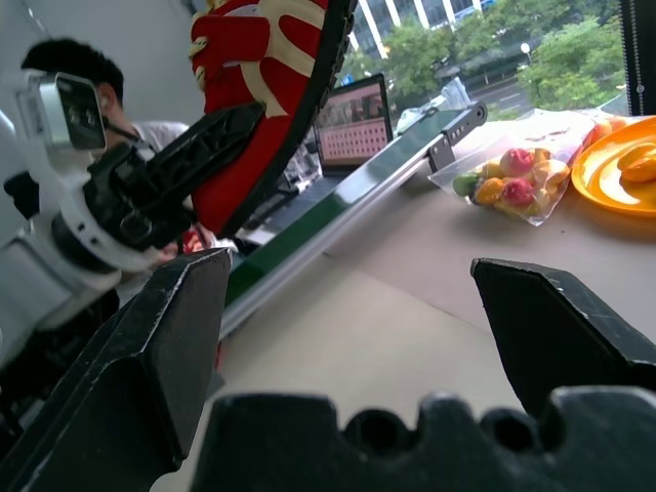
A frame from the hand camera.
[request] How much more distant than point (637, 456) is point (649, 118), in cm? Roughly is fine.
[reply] 41
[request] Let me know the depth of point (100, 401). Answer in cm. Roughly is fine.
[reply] 6
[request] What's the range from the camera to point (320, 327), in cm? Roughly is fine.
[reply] 48
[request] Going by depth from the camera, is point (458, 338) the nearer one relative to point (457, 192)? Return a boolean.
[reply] true
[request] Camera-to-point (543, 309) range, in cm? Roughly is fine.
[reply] 7
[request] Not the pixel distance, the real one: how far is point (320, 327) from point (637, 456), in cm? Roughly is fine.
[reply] 44
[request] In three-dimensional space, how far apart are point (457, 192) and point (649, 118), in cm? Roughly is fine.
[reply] 22
